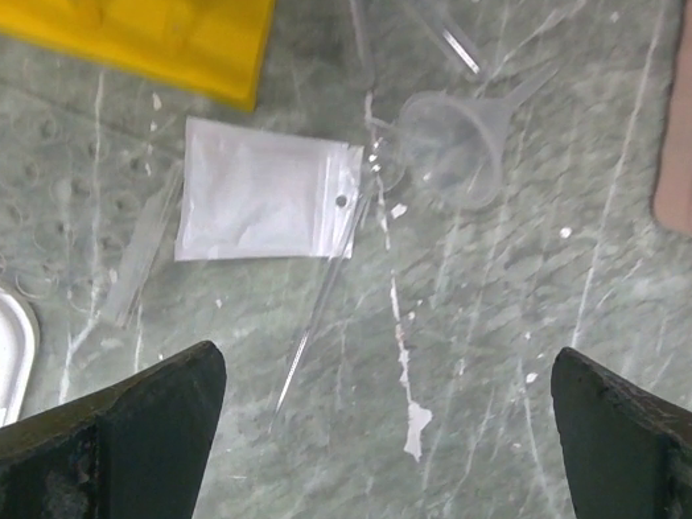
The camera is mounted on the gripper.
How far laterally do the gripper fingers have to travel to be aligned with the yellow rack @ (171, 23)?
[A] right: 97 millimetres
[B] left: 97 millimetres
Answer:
[B]
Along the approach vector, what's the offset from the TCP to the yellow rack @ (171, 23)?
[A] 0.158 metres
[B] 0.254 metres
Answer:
[A]
